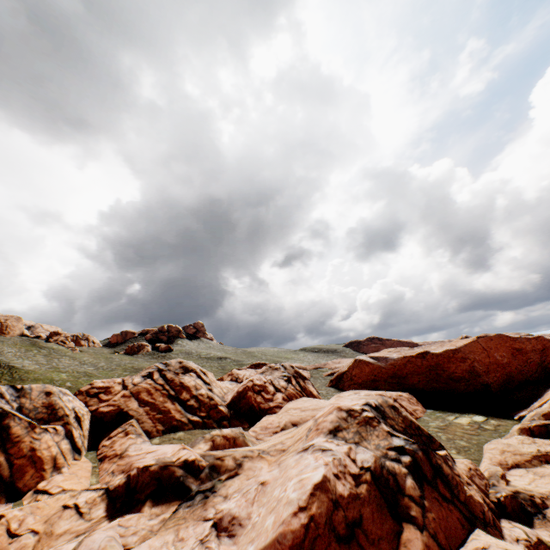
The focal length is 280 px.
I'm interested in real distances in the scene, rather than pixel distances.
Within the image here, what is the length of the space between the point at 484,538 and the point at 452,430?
22.3 metres

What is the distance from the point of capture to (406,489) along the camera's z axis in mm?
12633

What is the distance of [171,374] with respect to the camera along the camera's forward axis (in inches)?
1339

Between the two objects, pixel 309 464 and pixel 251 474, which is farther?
pixel 251 474

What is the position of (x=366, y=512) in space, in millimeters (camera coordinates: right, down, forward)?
(3773, 9795, 11336)

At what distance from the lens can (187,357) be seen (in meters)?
71.1

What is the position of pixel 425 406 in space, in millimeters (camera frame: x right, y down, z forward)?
(21201, 18543, 38656)

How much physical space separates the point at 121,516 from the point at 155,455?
5.19 meters

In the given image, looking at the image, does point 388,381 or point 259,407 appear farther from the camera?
point 388,381

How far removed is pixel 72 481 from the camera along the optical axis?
1892 centimetres

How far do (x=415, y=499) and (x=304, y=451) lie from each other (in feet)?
18.4

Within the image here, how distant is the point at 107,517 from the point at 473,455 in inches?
1130

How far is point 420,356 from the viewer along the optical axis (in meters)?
45.5

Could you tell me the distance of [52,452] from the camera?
2034cm

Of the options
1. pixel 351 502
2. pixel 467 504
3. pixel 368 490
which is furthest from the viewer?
pixel 467 504

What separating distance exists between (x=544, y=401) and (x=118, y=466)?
43737mm

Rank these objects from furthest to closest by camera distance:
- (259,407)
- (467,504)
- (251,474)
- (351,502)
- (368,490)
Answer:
(259,407)
(251,474)
(467,504)
(368,490)
(351,502)

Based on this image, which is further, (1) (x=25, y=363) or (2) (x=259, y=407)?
(1) (x=25, y=363)

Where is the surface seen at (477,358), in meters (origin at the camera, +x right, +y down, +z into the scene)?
(31.92, 13.22, 43.38)

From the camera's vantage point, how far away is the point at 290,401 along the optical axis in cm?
3494

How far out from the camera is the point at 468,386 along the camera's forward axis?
43875 millimetres

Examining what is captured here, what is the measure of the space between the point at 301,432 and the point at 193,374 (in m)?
20.7

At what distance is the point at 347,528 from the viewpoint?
34.6 ft
